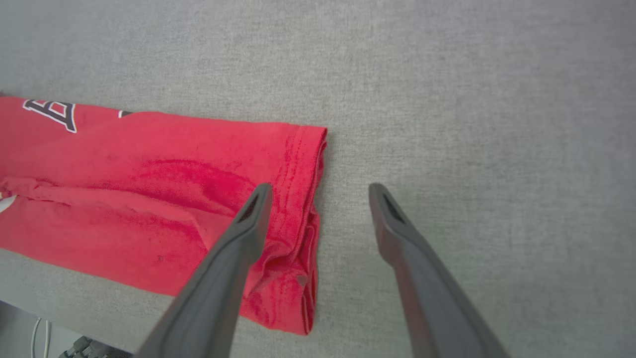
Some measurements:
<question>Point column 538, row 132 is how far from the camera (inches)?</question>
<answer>around 5.4 inches</answer>
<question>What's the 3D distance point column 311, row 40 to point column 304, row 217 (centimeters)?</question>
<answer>around 12.8 centimeters</answer>
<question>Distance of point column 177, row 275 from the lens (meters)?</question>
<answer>around 0.169 meters</answer>
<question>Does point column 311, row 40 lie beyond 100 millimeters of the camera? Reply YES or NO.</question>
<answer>YES</answer>
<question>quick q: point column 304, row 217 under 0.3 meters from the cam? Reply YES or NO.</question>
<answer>YES</answer>
